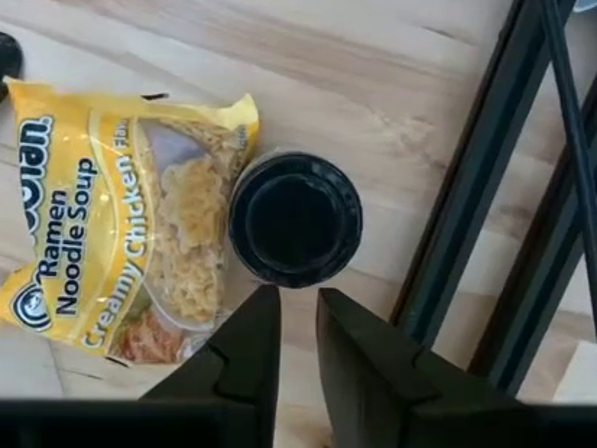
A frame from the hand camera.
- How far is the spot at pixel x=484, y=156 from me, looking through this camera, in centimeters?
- 24.5 cm
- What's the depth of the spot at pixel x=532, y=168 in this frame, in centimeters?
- 26.4 cm
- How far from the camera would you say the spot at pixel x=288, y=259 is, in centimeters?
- 15.7 cm
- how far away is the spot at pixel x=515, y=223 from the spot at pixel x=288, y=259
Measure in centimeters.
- 16.6 cm
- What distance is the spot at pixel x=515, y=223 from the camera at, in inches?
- 10.6 in
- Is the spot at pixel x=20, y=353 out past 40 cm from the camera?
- Nope
